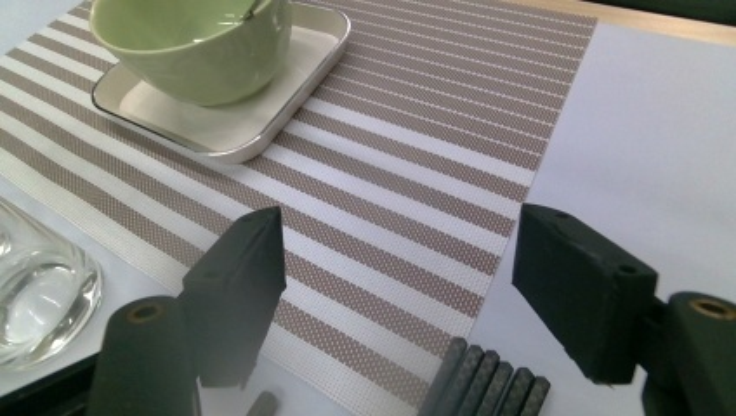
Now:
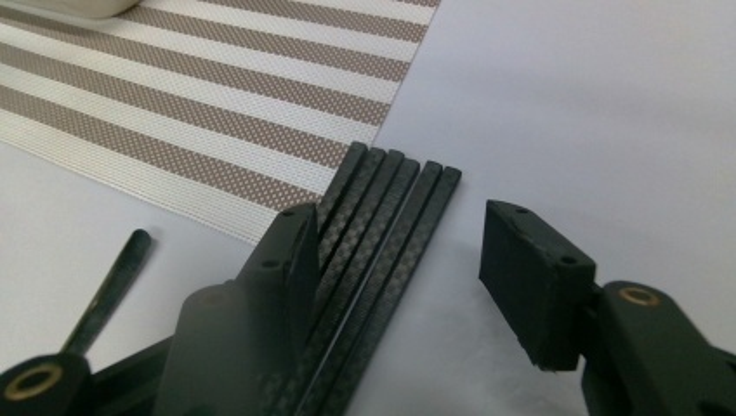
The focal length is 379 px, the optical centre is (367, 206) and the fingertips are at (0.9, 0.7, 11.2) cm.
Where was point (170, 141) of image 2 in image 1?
[290, 300]
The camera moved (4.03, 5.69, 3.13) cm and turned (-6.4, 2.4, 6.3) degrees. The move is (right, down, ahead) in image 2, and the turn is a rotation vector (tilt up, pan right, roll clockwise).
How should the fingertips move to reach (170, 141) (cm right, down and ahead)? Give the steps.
Match in image 1: (290, 300)
Lens distortion: small
Without the rotation = (290, 300) rotated by (6.4, -2.4, -6.3) degrees = (284, 265)
Disparity in y = 265 - 141 = 124 px
Pixels from centre = 265 - 206 = 59 px
Depth = (focal length * move down - pixels from centre * move ahead) / disparity = (379 * 5.69 - 59 * 3.13) / 124 = (2156.51 - 184.67) / 124 = 1971.84 / 124 = 15.9 cm
Right of the camera = (x - centre x) * depth / focal length = (170 - 367) * 15.9 / 379 = -8.3 cm
Down from the camera = (y - centre y) * depth / focal length = (141 - 206) * 15.9 / 379 = -2.7 cm
Offset = (right, down, depth) - fingertips = (-8.3, -2.7, 15.9) - (0.9, 0.7, 11.2) = (-9.2, -3.4, 4.7) cm
If I closed now, would that point be between the fingertips? no
